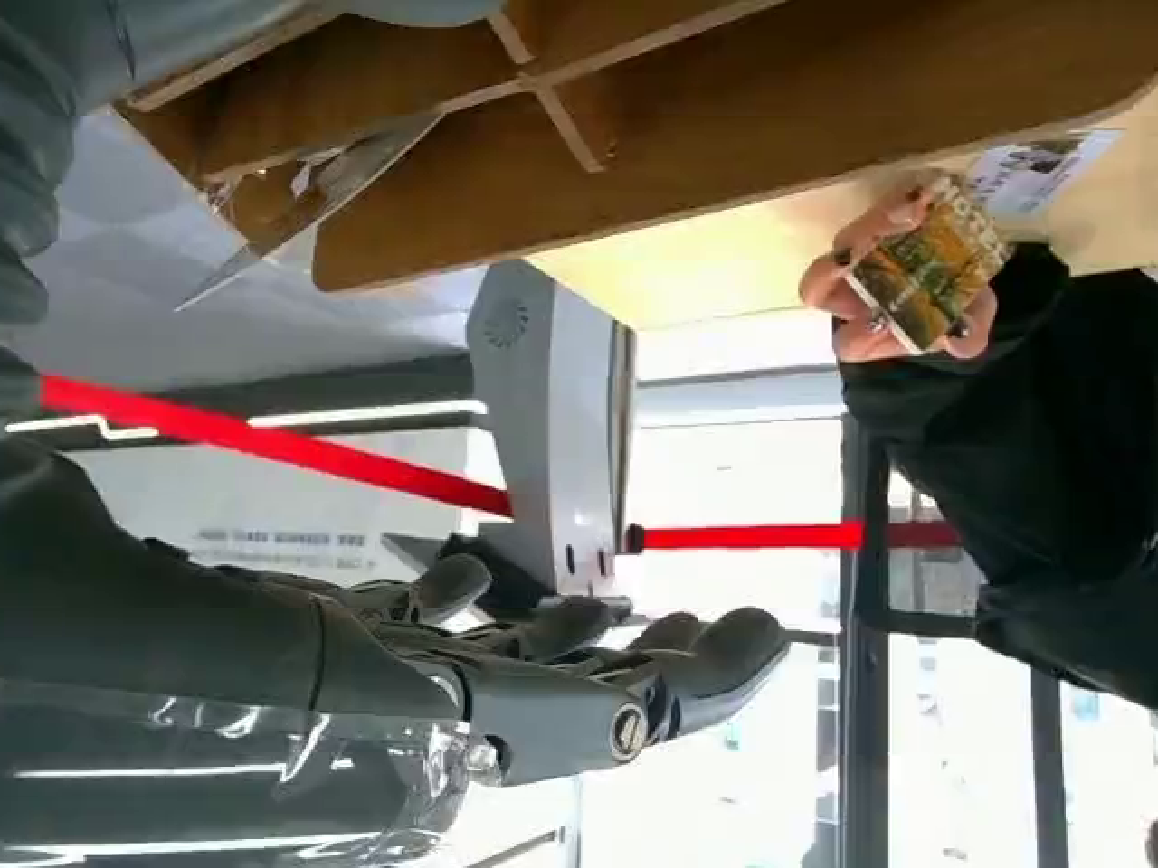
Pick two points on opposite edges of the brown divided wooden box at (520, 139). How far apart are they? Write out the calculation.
Physical size ≈ 20.0 cm
Edges: (170, 161), (1118, 102)
Size in pixels = √((1118 − 170)² + (161 − 102)²) = 950 px
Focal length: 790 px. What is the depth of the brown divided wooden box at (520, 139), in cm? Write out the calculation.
Distance = focal length × physical size ÷ size in pixels = 790 × 20.0 ÷ 950 = 16.6 cm
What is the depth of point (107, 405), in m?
0.82
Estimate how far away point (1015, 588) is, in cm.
65.6
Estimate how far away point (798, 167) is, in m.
0.15
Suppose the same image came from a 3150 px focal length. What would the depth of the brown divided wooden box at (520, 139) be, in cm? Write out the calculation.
Distance = focal length × physical size ÷ size in pixels = 3150 × 20.0 ÷ 950 = 66.3 cm
